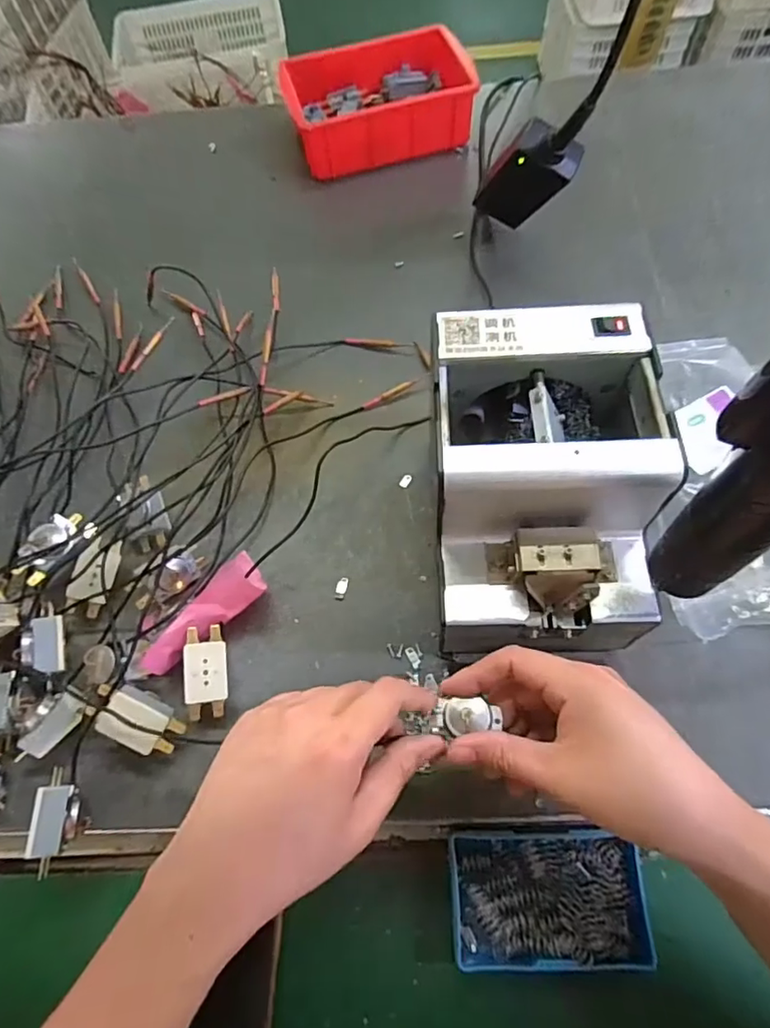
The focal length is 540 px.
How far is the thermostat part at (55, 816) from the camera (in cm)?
33.9
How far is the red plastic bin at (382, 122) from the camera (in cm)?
62.2
